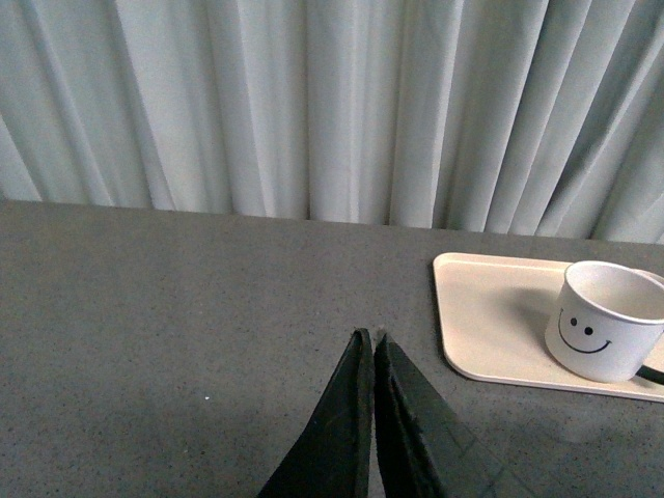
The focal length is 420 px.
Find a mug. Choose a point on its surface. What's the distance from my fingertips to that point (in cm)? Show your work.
Where the fingertips would meet: pixel (367, 342), depth ~ 10.2 cm
Mug: pixel (605, 327), depth ~ 35.7 cm
Ahead = object depth - fingertip depth = 35.7 - 10.2 = 25.5 cm
Right of the fingertips ~ 23.0 cm
Down from the fingertips ~ 4.1 cm
Distance = sqrt(ahead**2 + right**2 + down**2) = sqrt(25.5**2 + 23.0**2 + 4.1**2) = 34.6 cm
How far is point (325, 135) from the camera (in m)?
0.598
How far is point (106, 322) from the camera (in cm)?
46.3
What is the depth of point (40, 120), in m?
0.646
